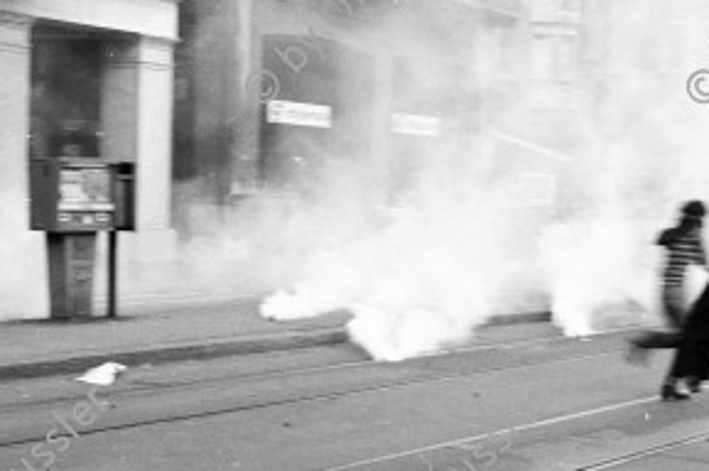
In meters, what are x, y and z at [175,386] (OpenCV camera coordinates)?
(-1.43, 1.21, 10.81)

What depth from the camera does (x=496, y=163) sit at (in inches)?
730

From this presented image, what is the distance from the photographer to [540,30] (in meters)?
16.9

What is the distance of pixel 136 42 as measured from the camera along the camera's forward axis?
22941mm

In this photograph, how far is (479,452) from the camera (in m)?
8.28

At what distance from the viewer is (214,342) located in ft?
42.3

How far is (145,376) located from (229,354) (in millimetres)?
1685

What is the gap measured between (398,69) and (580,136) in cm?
428

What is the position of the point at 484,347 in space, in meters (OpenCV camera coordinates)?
(1.33, 1.14, 13.71)

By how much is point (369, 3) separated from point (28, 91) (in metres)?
5.40

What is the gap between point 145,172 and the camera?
909 inches

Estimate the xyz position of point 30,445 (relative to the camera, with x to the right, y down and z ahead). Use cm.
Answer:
(-194, 126, 813)

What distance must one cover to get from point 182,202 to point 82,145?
239 centimetres

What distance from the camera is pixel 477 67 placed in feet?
61.7

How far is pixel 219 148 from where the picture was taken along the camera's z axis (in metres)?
25.0

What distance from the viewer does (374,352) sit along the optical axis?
513 inches
